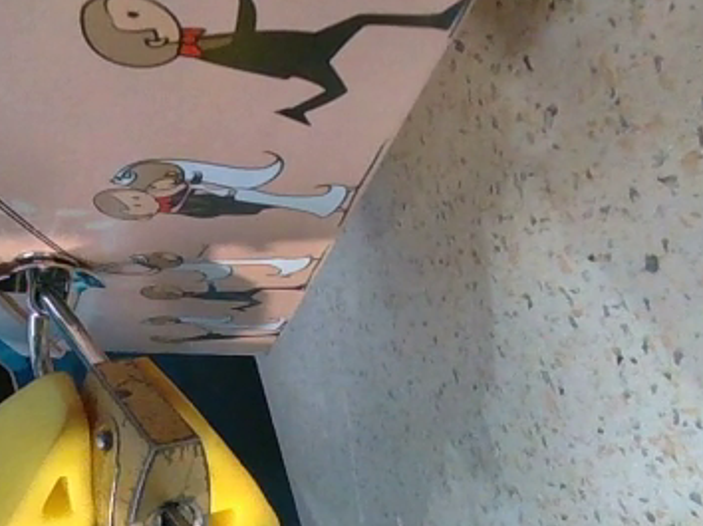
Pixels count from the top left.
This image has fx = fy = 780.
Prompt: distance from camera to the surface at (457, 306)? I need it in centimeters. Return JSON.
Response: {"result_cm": 22.3}

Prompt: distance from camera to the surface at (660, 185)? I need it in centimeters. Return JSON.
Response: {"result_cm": 13.3}

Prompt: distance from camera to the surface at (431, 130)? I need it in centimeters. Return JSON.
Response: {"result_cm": 21.3}

